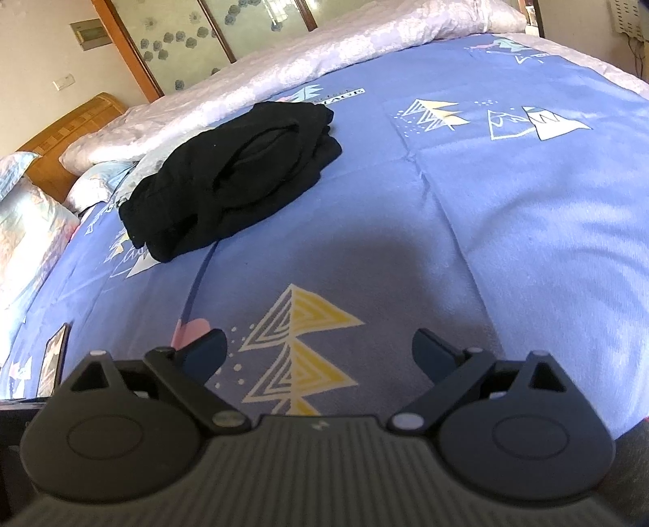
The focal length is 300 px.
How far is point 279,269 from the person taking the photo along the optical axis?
279 millimetres

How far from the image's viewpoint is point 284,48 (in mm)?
1030

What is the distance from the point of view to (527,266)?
175 millimetres

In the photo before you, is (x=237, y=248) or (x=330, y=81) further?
(x=330, y=81)

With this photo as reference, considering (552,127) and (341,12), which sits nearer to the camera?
(552,127)

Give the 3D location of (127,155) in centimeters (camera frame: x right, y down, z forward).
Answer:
(-76.6, -40.9, 97.9)

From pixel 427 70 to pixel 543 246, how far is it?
525 mm

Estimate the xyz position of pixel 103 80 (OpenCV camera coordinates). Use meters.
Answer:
(-1.388, -1.146, 1.304)

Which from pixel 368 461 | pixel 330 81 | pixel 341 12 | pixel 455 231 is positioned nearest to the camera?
pixel 368 461

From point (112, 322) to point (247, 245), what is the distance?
23.4 centimetres

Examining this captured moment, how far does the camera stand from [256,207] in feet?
1.137

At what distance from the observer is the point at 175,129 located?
3.008 ft

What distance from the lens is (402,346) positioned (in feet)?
0.592

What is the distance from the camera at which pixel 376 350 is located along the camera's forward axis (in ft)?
0.614

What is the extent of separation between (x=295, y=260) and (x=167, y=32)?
232.6cm

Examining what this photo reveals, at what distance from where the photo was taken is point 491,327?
161 millimetres

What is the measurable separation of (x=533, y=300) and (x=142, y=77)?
248.8 cm

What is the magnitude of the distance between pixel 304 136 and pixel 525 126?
11.16 inches

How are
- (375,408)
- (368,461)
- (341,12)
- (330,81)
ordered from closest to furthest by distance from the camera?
1. (368,461)
2. (375,408)
3. (330,81)
4. (341,12)

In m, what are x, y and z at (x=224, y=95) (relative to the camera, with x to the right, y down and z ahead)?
(-0.311, -0.533, 0.852)

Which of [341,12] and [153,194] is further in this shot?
[341,12]

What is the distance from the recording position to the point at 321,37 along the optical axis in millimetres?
882

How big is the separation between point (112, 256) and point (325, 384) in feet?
1.792
